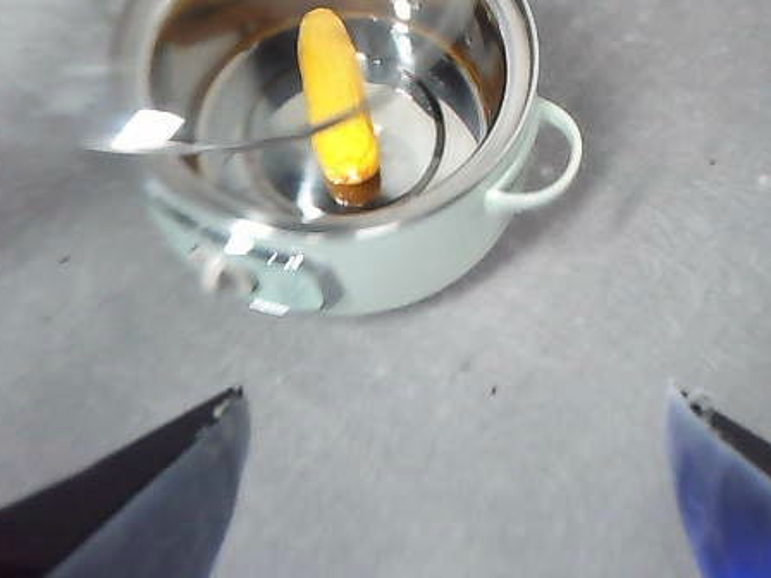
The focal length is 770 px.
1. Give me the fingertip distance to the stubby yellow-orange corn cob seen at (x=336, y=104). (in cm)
35.4
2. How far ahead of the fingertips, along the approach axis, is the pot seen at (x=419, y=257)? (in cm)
29.1
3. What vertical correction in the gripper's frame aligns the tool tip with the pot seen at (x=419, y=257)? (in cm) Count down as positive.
8.4
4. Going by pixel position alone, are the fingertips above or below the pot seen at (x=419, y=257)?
below
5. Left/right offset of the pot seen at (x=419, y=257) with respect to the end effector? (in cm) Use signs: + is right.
-2.8
